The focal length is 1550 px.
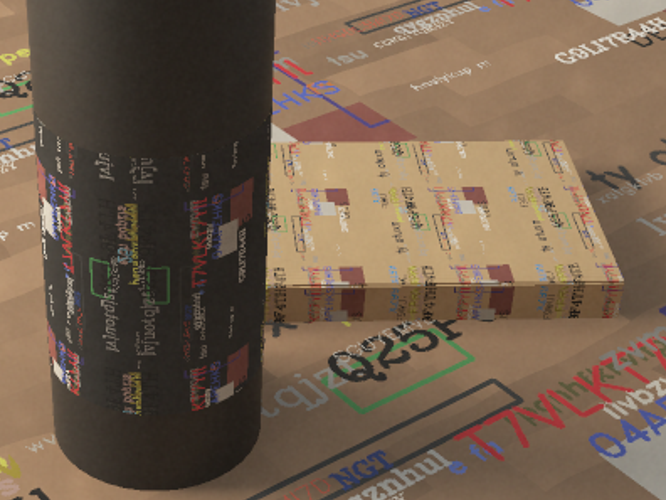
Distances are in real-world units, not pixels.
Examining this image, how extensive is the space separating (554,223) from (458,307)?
0.248 ft

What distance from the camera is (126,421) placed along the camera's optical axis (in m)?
0.60

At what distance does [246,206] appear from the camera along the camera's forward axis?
567mm

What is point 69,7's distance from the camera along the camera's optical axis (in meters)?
0.51

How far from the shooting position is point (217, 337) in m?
0.59

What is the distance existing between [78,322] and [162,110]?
10.3 cm

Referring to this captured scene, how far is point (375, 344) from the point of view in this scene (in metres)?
0.71

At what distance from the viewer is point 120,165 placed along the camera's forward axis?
1.760 ft

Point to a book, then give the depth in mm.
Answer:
[433,234], 751 mm

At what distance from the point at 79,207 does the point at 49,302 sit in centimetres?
6.1

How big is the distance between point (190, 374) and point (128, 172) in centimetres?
9.3

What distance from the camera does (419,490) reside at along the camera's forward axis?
0.63 metres

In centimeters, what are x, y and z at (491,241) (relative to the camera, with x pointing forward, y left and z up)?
(74.9, -7.6, 0.4)

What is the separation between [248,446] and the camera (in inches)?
25.17

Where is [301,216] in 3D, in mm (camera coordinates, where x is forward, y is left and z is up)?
(759, 15, 16)
